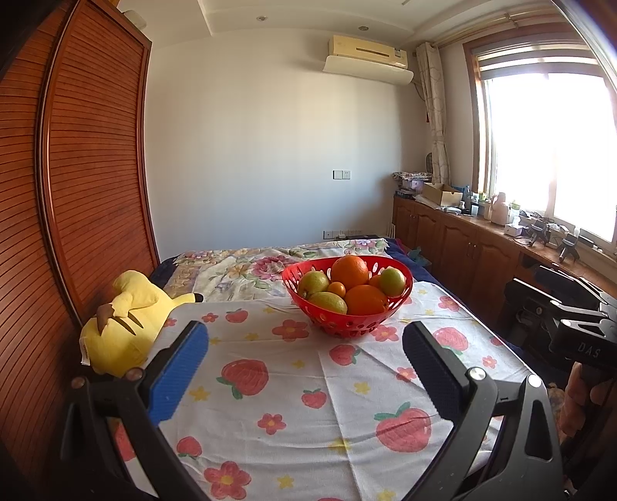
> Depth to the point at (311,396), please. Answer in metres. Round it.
That's 0.30 m.
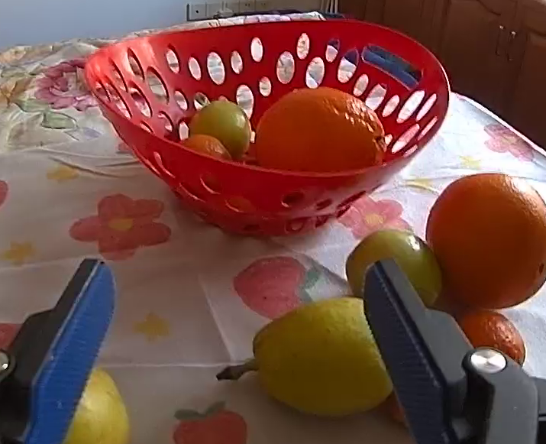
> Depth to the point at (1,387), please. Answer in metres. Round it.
That's 0.07 m.
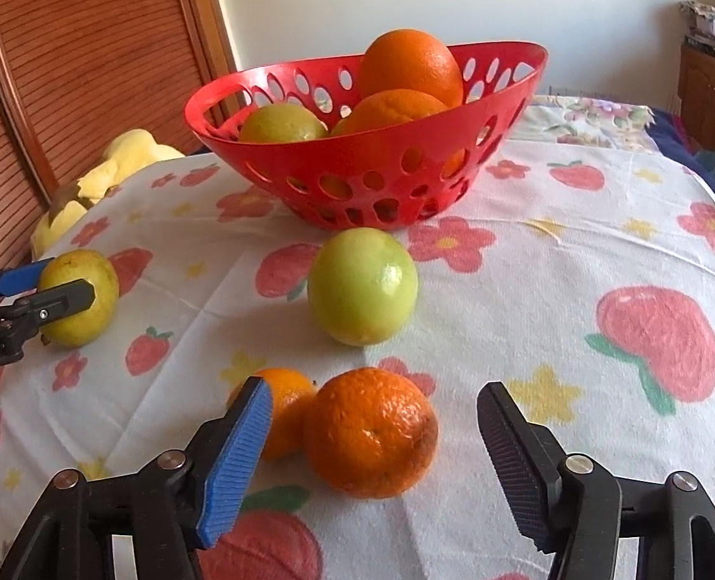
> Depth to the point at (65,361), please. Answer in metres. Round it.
That's 0.21 m.
